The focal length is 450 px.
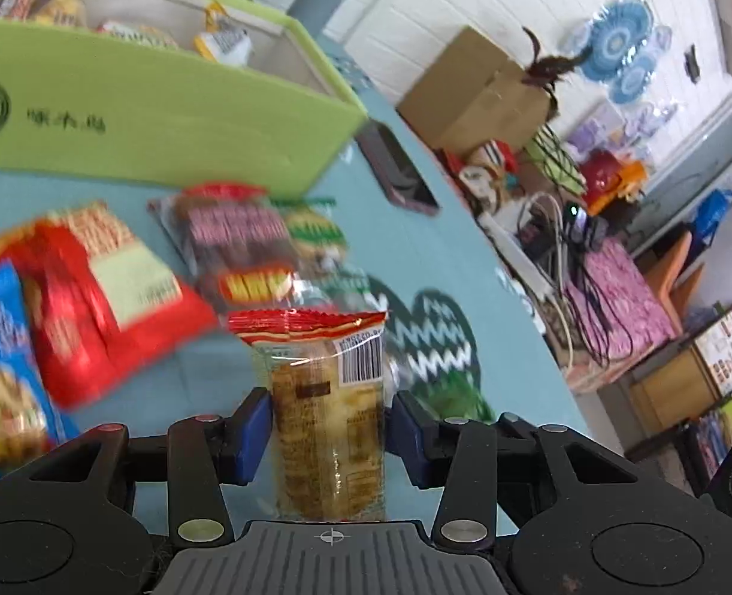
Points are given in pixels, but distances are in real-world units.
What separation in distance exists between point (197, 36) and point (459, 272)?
1.029ft

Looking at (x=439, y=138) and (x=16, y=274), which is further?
(x=439, y=138)

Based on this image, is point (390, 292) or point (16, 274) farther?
point (390, 292)

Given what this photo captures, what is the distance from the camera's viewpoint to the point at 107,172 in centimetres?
22.1

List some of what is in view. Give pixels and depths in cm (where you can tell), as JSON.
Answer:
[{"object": "phone", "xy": [397, 172], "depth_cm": 46.5}, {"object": "green snack box", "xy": [118, 94], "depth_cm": 18.5}, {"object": "red top seal", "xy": [308, 323]}]

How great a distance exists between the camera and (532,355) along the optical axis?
43.2 centimetres

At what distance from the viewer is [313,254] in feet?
0.904

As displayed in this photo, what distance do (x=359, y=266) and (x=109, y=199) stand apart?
183 mm

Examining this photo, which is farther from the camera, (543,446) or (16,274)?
(16,274)

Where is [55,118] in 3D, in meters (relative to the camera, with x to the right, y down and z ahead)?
(-0.158, -0.093, 0.176)

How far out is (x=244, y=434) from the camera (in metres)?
0.106

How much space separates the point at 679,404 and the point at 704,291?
3.936 feet

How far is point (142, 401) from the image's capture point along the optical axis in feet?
0.569

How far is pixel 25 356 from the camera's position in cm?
12.6

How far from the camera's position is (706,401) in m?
1.942

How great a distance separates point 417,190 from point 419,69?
0.554m

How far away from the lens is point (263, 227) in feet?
0.796

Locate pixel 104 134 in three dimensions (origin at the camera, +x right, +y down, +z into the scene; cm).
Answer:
(-14.0, -8.9, 20.0)
